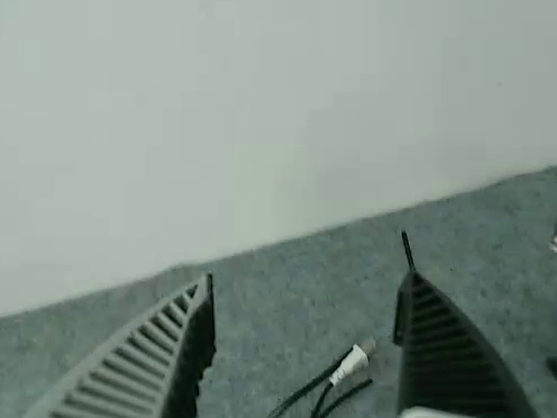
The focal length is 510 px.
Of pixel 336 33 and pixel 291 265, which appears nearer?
pixel 336 33

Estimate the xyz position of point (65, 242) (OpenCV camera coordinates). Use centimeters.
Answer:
(-23.5, 3.7, 55.7)

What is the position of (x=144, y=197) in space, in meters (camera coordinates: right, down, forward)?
(-0.144, -0.013, 0.541)

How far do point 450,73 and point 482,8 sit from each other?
0.066 m

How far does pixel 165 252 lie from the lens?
1.945 ft

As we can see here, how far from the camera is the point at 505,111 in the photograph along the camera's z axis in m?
0.562

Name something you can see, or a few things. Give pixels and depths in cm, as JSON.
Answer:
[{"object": "loose two-prong plug", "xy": [353, 357], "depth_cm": 44.8}]

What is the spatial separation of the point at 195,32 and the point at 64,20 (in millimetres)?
110

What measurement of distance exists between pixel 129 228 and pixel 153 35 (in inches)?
8.62

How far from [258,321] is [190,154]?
18.7 centimetres

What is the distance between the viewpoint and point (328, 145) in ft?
1.790

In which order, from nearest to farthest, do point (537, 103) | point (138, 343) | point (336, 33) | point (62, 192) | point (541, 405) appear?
point (138, 343) < point (541, 405) < point (336, 33) < point (62, 192) < point (537, 103)

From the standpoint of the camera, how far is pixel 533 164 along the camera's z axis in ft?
2.021

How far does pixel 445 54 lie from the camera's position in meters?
0.508

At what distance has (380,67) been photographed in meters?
0.502

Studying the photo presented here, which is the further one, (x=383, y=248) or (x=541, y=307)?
(x=383, y=248)

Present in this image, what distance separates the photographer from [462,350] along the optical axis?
94 millimetres

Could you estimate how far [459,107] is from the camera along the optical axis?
21.55 inches
